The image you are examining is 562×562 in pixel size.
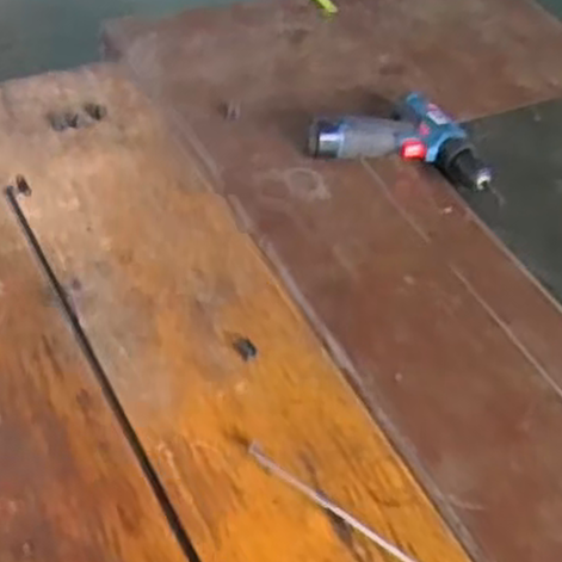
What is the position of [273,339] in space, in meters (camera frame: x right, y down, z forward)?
(-0.008, 0.064, 1.014)

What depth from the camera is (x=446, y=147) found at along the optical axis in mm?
1229

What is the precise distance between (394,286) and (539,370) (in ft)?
0.604

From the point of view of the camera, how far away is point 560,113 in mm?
1388

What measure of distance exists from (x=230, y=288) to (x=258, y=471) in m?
0.250

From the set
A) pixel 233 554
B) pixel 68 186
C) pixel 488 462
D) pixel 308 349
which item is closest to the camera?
pixel 233 554

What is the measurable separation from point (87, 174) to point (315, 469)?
0.500m

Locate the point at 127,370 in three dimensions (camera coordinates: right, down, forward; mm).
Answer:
(-159, 93, 964)

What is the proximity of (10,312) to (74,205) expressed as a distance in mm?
188

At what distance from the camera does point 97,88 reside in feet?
4.273

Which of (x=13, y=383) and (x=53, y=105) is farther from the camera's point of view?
(x=53, y=105)

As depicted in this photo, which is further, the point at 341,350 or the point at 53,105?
the point at 53,105

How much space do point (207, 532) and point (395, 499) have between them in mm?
181

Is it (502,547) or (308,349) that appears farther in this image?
(308,349)

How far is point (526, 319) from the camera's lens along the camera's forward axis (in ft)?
3.531

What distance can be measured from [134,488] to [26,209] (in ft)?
1.329

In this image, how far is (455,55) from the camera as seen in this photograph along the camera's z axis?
1482mm

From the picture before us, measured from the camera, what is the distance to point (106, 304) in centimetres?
102.7

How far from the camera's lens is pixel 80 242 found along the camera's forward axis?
3.621ft

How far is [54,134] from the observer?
4.023ft

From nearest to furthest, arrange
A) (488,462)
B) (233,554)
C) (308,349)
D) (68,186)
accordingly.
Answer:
(233,554) < (488,462) < (308,349) < (68,186)

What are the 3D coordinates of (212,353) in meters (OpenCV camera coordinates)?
(-0.073, 0.078, 0.995)

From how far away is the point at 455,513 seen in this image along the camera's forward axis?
87.7 cm
